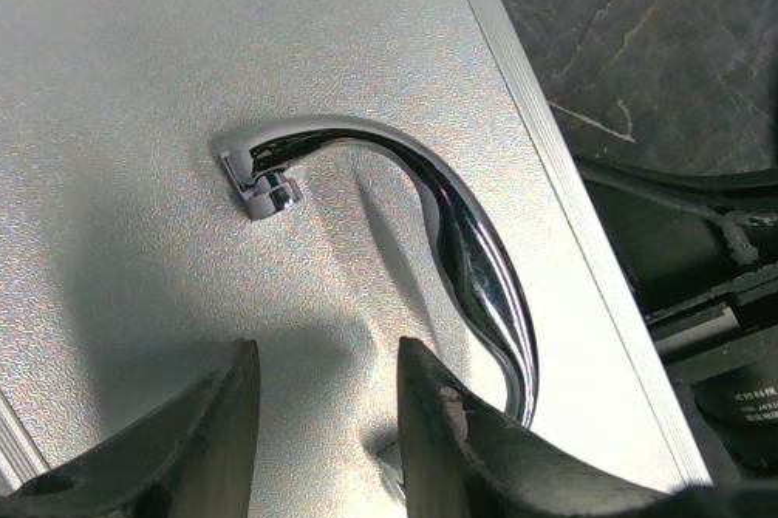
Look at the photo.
Sideways, where's the chrome handle near x=480, y=282 compared to the fingertips (centimetres)?
right by 3.3 centimeters
Tell me the along-axis distance from the gripper's tips to the chrome handle near x=480, y=282. Use centimetres.
0.8 centimeters
